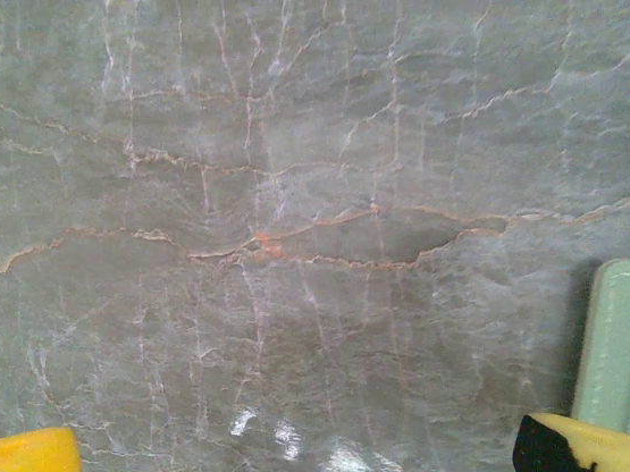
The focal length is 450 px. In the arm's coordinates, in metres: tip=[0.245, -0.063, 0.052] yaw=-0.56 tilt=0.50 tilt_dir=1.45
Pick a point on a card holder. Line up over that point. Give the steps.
Card holder: at (619, 340)
Where the gripper would land: (330, 385)
Offset right in the picture ≈ 0.075 m
Offset up in the picture ≈ 0.016 m
Picture right, in the arm's axes = (cos(yaw), sin(yaw)) = (cos(-0.56), sin(-0.56)) = (0.847, -0.531)
Picture up, in the arm's axes = (-sin(yaw), cos(yaw)) = (0.531, 0.847)
Move = offset right × picture right + offset up × picture up = 0.075 × (0.847, -0.531) + 0.016 × (0.531, 0.847) = (0.072, -0.026) m
Goal = tip + move = (0.245, -0.063) + (0.072, -0.026) = (0.317, -0.089) m
Distance to move = √(0.072² + (-0.026)²) = 0.077 m
Lined up before moving (within 0.02 m)? 0.077 ≥ 0.02, so no
